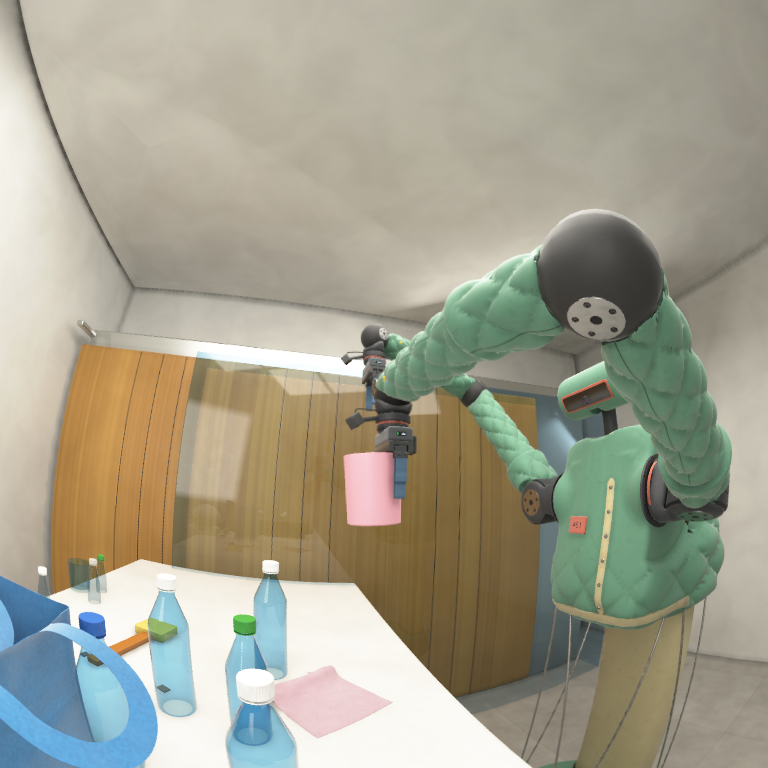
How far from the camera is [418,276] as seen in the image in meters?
2.057

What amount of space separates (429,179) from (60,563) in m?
2.672

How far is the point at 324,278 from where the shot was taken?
6.899 feet

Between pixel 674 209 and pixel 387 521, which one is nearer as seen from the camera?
pixel 387 521

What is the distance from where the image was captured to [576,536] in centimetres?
67.2

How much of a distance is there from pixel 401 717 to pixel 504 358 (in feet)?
8.733

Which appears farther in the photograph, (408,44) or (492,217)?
(492,217)

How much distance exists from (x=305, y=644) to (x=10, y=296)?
5.812ft

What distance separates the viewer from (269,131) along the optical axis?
1086 millimetres

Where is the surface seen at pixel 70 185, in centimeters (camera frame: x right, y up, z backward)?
(-160.0, 101.3, -105.6)

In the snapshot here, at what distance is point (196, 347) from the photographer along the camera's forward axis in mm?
1689

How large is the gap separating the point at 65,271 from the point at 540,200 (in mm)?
2451

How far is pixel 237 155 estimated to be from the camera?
1.183 meters

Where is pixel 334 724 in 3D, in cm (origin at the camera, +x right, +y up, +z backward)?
(-8.0, -55.1, -37.0)

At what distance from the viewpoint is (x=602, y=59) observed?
64.7cm

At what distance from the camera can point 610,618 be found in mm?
500

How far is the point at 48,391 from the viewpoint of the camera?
123.9 centimetres

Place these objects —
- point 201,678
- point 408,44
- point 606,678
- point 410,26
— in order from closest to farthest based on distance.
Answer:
point 201,678 < point 606,678 < point 410,26 < point 408,44

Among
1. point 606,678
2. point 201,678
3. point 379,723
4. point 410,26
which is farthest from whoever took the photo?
point 410,26

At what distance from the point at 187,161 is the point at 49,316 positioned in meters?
1.055

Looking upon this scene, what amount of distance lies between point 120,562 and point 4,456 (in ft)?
2.555

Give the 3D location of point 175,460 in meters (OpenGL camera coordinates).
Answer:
(-1.029, -0.378, -1.486)

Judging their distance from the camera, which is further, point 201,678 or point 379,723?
point 201,678
